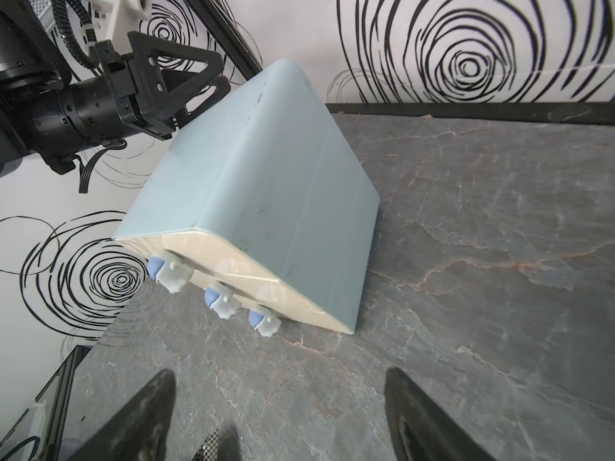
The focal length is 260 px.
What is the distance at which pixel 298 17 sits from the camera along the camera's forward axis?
1.288ft

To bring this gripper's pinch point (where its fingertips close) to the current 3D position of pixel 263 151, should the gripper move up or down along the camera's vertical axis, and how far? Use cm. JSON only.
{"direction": "up", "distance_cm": 9.2}

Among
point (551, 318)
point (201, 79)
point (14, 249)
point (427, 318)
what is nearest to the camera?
point (551, 318)

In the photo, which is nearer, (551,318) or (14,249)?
(551,318)

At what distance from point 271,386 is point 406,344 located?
130mm

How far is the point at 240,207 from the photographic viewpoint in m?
0.130

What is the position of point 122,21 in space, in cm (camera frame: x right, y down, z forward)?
(-17.6, -18.6, 22.7)

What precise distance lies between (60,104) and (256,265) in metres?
0.252

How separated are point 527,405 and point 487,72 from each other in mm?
279

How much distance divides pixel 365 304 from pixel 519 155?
0.557 ft

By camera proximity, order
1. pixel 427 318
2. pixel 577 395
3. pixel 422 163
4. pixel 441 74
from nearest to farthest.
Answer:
pixel 577 395 → pixel 427 318 → pixel 422 163 → pixel 441 74

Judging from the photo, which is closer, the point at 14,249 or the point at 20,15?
the point at 20,15

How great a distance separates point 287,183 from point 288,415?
0.615 feet

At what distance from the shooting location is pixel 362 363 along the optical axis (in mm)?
212

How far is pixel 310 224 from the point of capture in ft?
0.574

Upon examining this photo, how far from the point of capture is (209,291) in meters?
0.209

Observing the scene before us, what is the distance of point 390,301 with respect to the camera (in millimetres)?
226

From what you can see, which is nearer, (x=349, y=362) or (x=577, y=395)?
(x=577, y=395)

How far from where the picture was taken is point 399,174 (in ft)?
0.951

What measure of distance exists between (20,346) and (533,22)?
3.125 feet

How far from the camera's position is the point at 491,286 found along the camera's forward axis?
0.636 feet

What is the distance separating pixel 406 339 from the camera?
20.5 centimetres

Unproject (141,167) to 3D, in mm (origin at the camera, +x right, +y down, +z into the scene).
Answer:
(-364, -129, 525)

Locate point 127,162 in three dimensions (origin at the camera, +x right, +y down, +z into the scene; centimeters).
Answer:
(-38.3, -13.5, 50.9)

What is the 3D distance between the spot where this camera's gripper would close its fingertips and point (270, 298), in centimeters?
10.7

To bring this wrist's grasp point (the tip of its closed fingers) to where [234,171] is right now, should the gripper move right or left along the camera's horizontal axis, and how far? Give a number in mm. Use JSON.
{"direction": "left", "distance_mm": 29}

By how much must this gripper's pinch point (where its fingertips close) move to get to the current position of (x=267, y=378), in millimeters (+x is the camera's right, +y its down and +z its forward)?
(-30, 86, 157)
